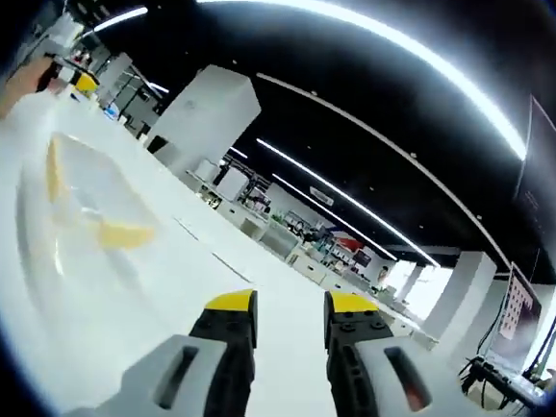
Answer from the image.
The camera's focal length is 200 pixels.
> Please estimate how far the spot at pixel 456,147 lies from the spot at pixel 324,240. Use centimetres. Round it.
~340 cm
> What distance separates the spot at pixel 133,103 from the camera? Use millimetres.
~3611 mm
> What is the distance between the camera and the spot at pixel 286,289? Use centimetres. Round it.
~61 cm
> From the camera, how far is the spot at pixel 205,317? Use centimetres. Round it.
~8 cm
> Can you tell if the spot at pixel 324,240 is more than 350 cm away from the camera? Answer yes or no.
yes
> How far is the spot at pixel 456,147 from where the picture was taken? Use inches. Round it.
~64 in
